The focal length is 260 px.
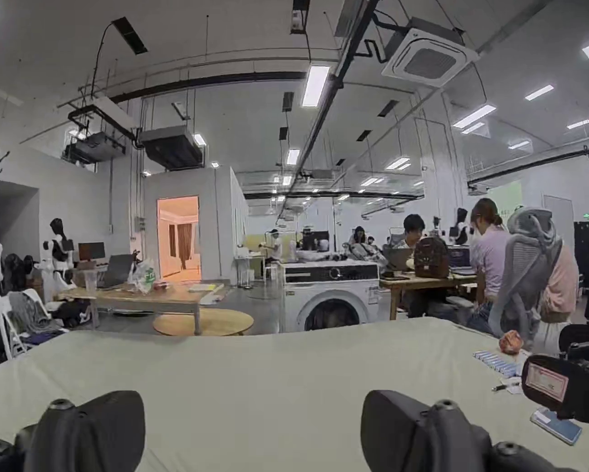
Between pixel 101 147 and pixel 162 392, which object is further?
pixel 101 147

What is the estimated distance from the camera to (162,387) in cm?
56.5

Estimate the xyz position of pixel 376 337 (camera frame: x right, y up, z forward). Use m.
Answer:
(0.363, -0.417, 1.022)

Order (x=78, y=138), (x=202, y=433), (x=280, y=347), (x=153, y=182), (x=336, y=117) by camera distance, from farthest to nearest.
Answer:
1. (x=336, y=117)
2. (x=153, y=182)
3. (x=78, y=138)
4. (x=280, y=347)
5. (x=202, y=433)

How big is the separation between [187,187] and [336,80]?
426.8 cm

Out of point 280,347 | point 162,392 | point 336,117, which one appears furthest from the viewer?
point 336,117

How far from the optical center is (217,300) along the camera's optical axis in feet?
14.222

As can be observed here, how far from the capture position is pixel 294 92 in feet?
21.289

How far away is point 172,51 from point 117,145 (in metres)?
2.404

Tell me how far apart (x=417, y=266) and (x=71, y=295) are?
214.1cm

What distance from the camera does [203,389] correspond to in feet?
1.923

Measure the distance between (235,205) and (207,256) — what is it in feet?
5.019

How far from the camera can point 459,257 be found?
1.871m

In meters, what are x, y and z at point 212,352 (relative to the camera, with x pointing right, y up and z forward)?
(-0.301, -0.436, 0.873)

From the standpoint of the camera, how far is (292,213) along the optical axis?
8348 millimetres

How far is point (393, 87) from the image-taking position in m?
6.282

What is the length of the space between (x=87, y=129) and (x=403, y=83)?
764.0 centimetres

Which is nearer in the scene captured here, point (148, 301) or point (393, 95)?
point (148, 301)

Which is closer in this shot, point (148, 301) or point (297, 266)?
point (148, 301)

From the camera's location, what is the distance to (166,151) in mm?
5018

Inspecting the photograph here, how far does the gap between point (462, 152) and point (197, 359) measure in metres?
7.770

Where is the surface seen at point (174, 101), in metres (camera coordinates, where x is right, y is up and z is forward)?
(-3.057, 3.782, 5.996)

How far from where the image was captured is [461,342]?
2.855 ft
